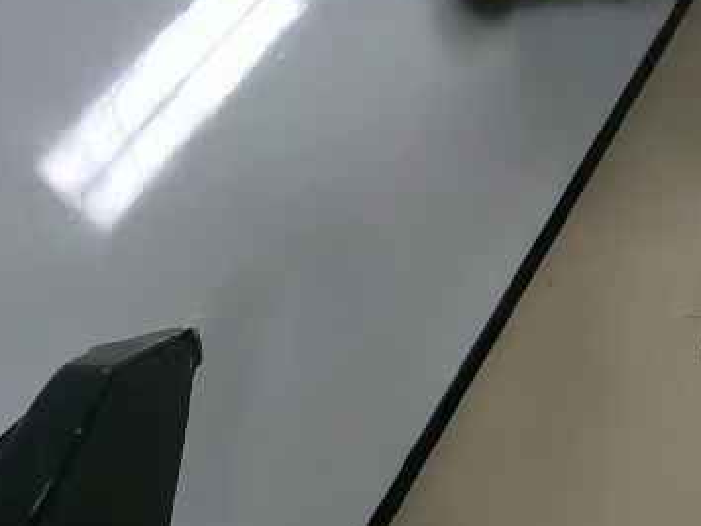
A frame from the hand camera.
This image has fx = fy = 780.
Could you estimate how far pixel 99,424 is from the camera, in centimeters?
7.1cm.

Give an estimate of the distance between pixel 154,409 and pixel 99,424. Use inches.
0.6in.

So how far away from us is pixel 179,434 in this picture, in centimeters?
9.9cm.

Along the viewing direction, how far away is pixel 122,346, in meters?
0.097m.

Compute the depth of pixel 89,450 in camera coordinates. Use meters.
0.069m.

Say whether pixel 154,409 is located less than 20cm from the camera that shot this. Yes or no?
Yes.

